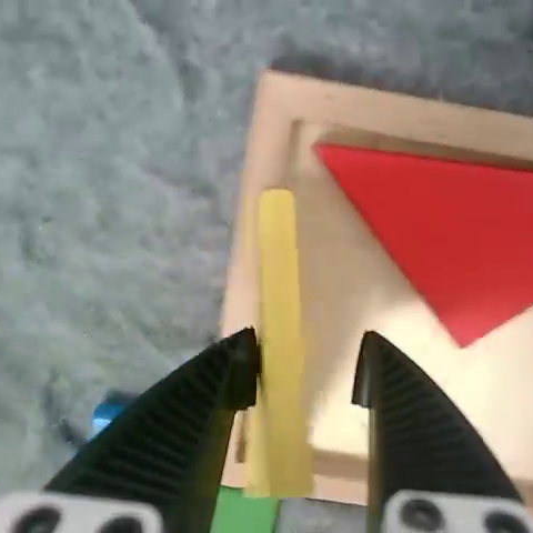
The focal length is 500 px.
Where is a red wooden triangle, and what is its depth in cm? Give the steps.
Location: (485, 239)
Endpoints: (460, 344), (483, 166)
Size in the image = sqrt((483 - 460)^2 + (344 - 166)^2) = 179 px
True size ≈ 4.7 cm
Distance = focal length * true size / size in the image = 500 * 4.7 / 179 = 13.1 cm
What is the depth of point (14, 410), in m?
0.17
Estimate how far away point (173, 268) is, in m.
0.14
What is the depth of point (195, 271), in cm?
14.5
